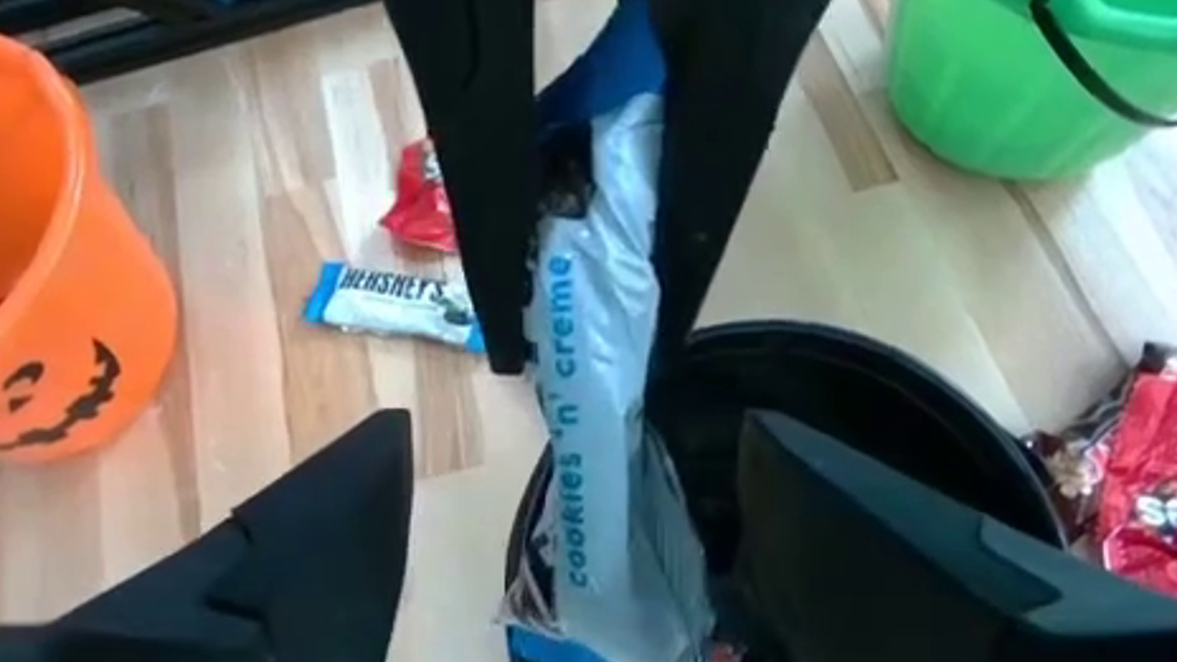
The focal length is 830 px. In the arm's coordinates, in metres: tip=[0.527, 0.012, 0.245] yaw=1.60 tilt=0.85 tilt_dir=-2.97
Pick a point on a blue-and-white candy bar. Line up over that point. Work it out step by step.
Blue-and-white candy bar: at (599, 376)
Where the gripper would land: (601, 457)
Gap right in the picture ~ 0.002 m
Gap up in the picture ~ 0.002 m
Picture right, in the arm's axes = (cos(yaw), sin(yaw)) = (cos(1.60), sin(1.60)) = (-0.029, 1.000)
Picture up, in the arm's axes = (-sin(yaw), cos(yaw)) = (-1.000, -0.029)
Move = gap right * picture right + gap up * picture up = 0.002 * (-0.029, 1.000) + 0.002 * (-1.000, -0.029) = (-0.002, 0.002) m
Goal = tip + move = (0.527, 0.012) + (-0.002, 0.002) = (0.525, 0.014) m
Length of the move = sqrt((-0.002)**2 + 0.002**2) = 0.003 m
Lined up before the move (within 0.02 m)? 0.003 < 0.02, so yes
